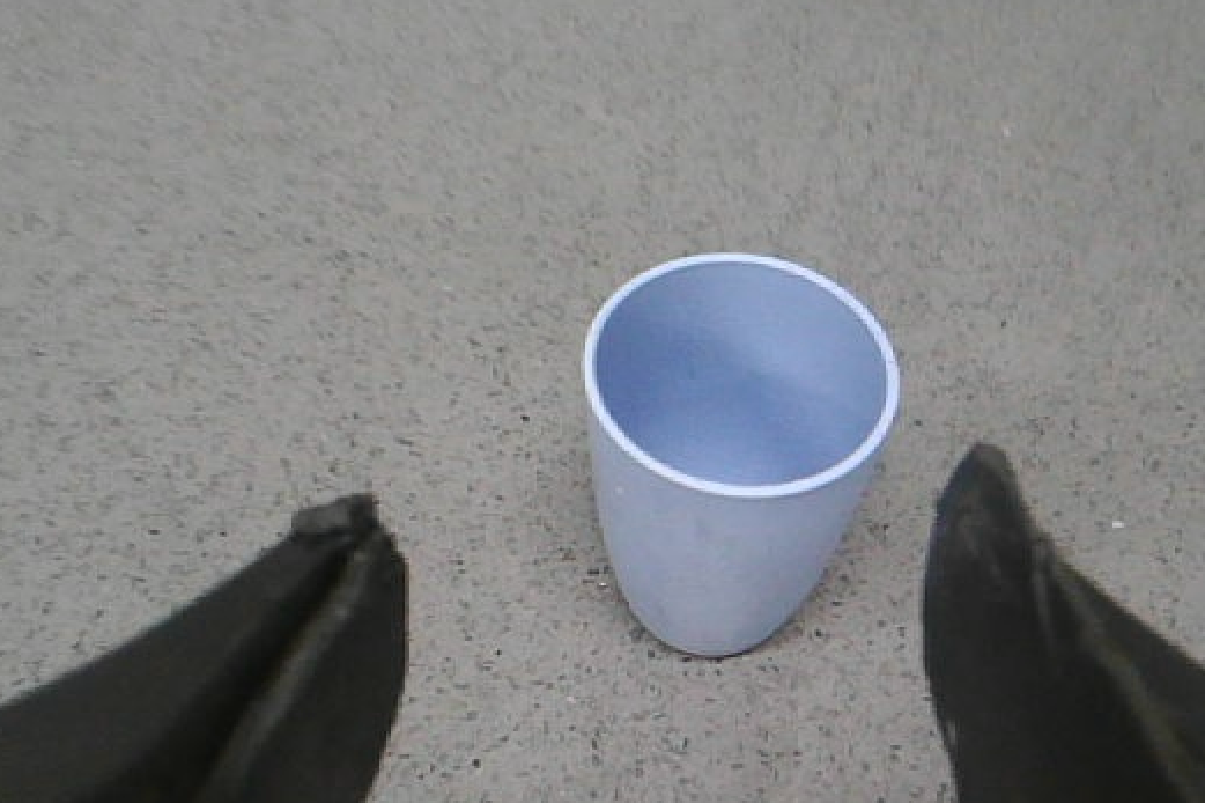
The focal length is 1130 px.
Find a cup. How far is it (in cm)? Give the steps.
Position in the image: (741, 378)
Endpoints: (729, 252), (766, 637)
Span in the image = sqrt((766 - 729)**2 + (637 - 252)**2) = 387 px
True span ~ 11.2 cm
Depth = focal length * true span / span in the image = 1130 * 11.2 / 387 = 32.7 cm
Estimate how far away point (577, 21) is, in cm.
57.0
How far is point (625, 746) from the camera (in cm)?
32.0
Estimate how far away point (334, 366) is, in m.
0.41
